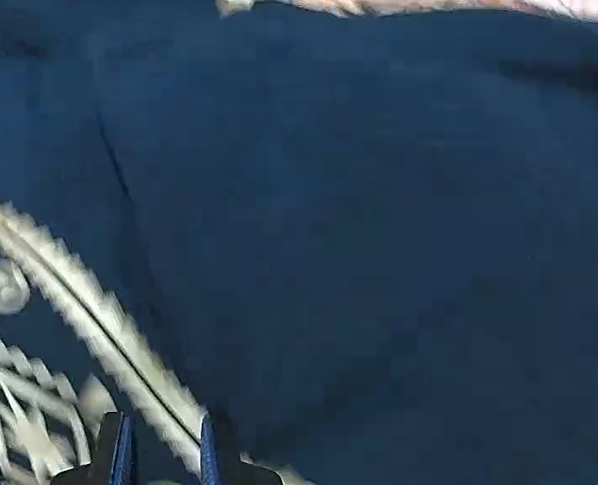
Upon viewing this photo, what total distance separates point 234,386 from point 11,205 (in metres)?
0.086

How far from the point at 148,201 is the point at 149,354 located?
43 millimetres

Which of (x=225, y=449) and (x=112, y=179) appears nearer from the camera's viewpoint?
(x=225, y=449)

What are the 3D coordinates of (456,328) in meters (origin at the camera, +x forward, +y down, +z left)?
(0.137, 0.022, -0.044)

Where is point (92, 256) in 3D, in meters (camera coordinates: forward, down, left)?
(0.133, 0.003, 0.056)

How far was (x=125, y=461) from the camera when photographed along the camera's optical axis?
3.56 inches

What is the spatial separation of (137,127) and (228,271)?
0.054 metres

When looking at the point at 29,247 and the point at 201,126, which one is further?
the point at 201,126

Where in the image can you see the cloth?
(371, 227)

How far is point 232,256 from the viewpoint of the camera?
139 millimetres

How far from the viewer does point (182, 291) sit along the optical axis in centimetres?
13.4

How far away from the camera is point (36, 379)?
0.391 ft

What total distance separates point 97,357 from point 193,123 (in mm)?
76

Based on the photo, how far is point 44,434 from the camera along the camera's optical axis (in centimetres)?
11.4

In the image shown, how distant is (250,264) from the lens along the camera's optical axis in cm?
13.9

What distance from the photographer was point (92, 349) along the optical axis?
124 mm

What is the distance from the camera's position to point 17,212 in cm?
13.7
